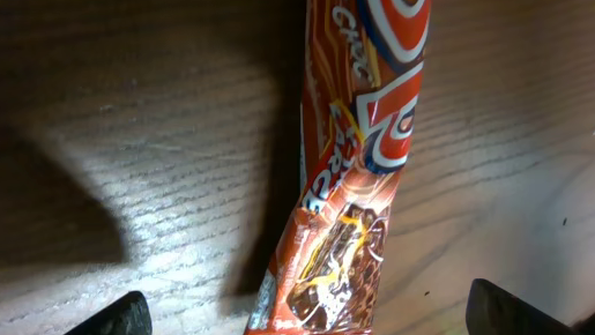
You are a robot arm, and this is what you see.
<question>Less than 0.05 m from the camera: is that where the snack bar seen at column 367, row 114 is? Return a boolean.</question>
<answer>false</answer>
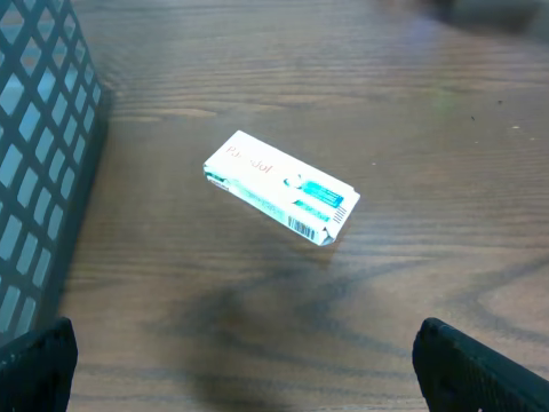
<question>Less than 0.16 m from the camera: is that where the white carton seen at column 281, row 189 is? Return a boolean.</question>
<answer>false</answer>
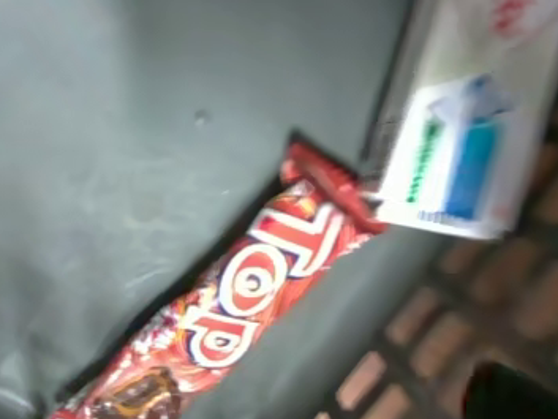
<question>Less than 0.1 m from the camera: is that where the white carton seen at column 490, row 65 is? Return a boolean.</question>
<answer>false</answer>
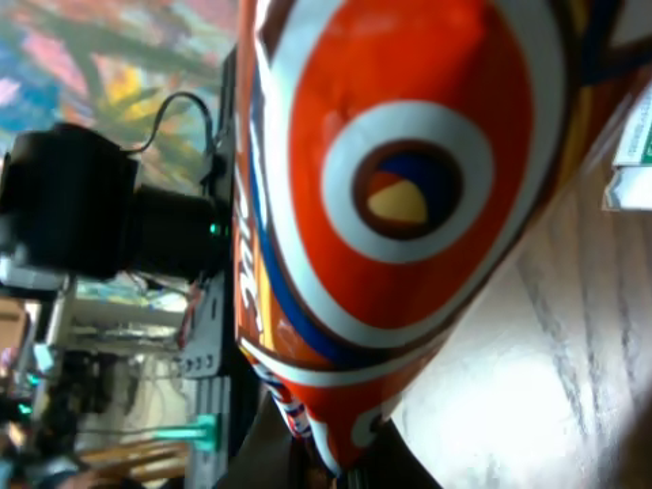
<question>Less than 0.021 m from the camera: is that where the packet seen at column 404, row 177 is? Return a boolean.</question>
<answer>false</answer>
